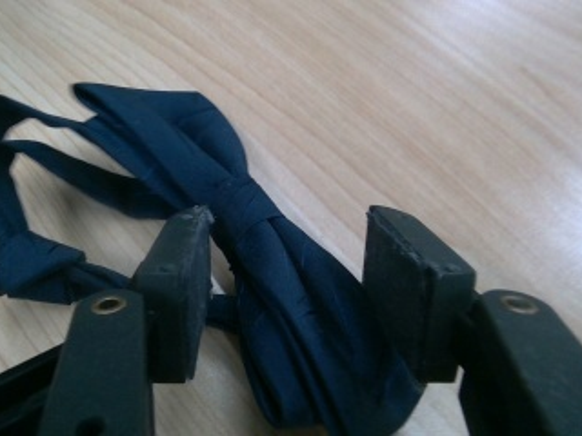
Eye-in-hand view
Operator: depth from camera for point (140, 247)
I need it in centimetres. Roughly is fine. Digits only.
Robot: 12
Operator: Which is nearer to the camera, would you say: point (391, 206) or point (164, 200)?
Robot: point (164, 200)
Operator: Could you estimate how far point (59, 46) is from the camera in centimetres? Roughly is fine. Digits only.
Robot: 16
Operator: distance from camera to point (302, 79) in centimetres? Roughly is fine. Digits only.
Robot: 16
